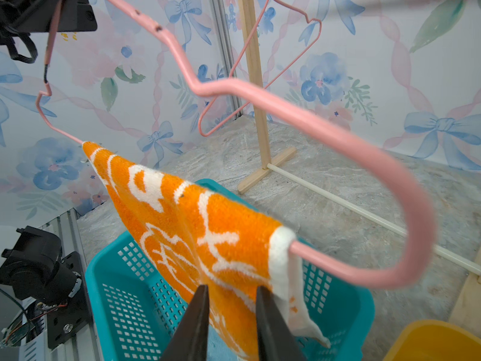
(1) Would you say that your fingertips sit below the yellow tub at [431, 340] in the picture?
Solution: no
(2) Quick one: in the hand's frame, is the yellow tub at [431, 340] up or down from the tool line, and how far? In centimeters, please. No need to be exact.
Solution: 17 down
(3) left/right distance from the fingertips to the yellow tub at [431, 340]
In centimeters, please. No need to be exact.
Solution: 23 right
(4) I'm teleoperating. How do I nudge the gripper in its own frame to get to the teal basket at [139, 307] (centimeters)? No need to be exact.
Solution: 17 left / 26 down / 16 forward
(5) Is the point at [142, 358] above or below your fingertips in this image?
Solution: below
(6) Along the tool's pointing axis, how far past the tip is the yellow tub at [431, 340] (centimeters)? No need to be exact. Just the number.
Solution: 7
